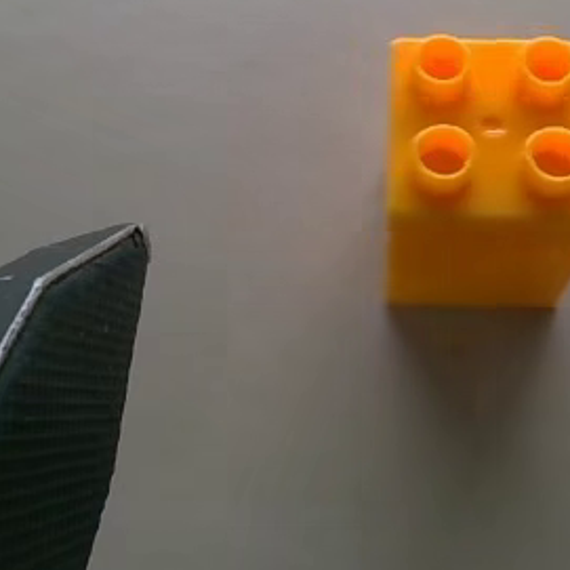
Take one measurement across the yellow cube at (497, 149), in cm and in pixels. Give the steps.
True span ≈ 4.8 cm
Edges: (497, 38), (497, 308)
Span in the image = 308 − 38 = 270 px
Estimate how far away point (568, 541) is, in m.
0.134
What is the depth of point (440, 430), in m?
0.144
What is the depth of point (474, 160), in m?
0.122
